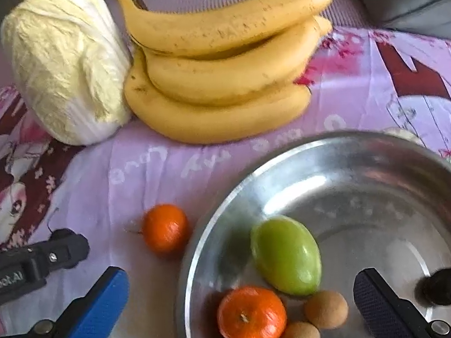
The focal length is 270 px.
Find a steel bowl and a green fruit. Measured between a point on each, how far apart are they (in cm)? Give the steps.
Steel bowl: pixel (378, 201), depth ≈ 19.3 cm
Green fruit: pixel (287, 255), depth ≈ 15.3 cm
Difference across the image ≈ 8.6 cm
Depth difference = 19.3 − 15.3 = 4.0 cm
Total distance = √(difference across the image² + depth difference²) = √(8.6² + 4.0²) = 9.5 cm
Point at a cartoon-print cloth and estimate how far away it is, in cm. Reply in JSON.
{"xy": [440, 95], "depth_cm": 24.0}
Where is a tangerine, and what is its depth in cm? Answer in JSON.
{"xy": [252, 314], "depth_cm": 13.9}
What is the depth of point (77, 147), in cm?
26.4
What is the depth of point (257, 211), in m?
0.189
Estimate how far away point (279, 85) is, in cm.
22.4
